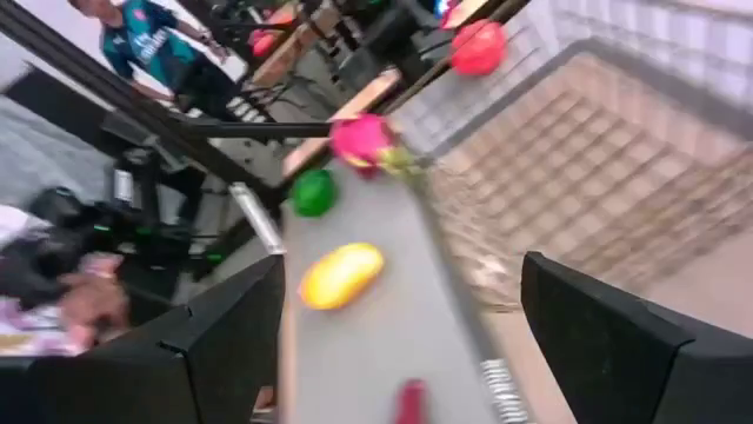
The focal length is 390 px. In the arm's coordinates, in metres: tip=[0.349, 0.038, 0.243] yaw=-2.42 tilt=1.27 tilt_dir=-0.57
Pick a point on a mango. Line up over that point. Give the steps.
Mango: at (342, 273)
Where the gripper would land: below the image
Gap right in the image ≈ -0.221 m
Gap up in the image ≈ 0.212 m
Image right, in the arm's axes = (cos(yaw), sin(yaw)) = (cos(-2.42), sin(-2.42)) = (-0.751, -0.661)
Image up, in the arm's axes = (-sin(yaw), cos(yaw)) = (0.661, -0.751)
Move = gap right * image right + gap up * image up = -0.221 * (-0.751, -0.661) + 0.212 * (0.661, -0.751) = (0.306, -0.013) m
Target = tip + move = (0.349, 0.038) + (0.306, -0.013) = (0.655, 0.025) m
Distance to move = sqrt(0.306^2 + (-0.013)^2) = 0.306 m
Lined up before the move (within 0.02 m)? 0.306 >= 0.02, so no
